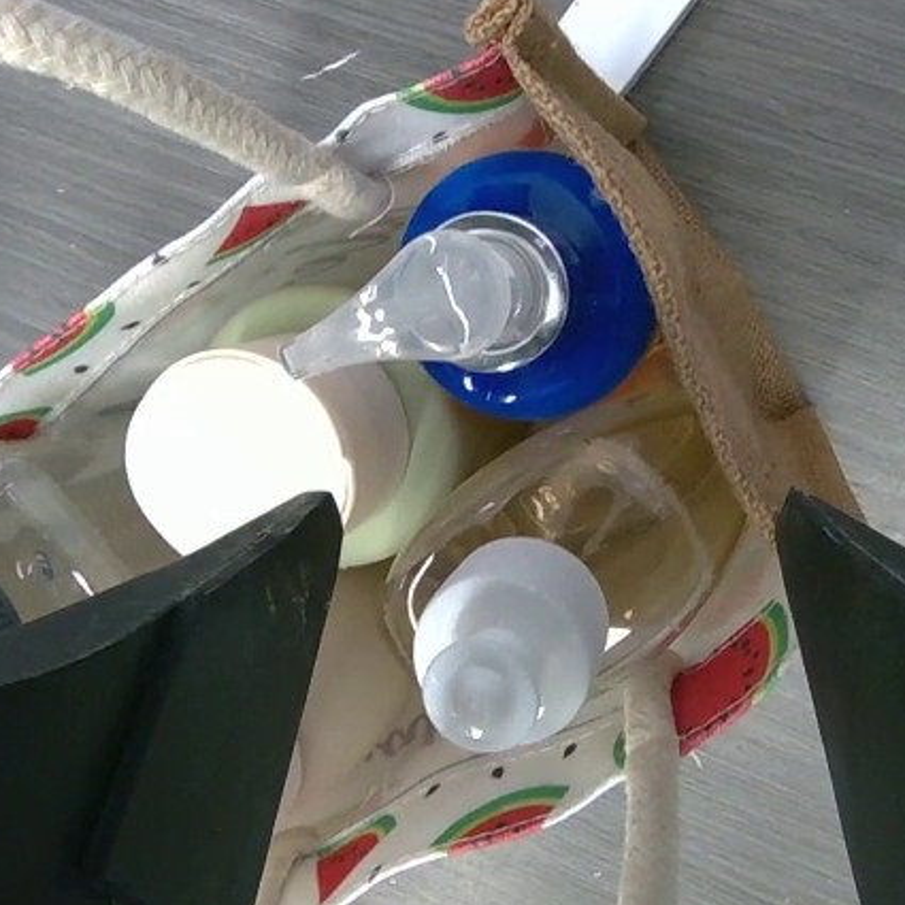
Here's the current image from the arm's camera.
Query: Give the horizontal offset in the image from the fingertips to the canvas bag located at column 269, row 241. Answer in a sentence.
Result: Measured sideways from the fingers, the position of the canvas bag is 0.059 m left.
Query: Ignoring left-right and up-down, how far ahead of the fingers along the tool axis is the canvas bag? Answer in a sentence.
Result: Projected onto the approach axis, the distance from the fingertips to the canvas bag comes to 0.054 m.
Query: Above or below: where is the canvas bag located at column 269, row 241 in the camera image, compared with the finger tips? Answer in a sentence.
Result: In the camera image, the canvas bag located at column 269, row 241 is above the finger tips.
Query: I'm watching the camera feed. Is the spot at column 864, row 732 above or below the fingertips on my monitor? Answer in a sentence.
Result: In the photo, the spot at column 864, row 732 is below the fingertips.
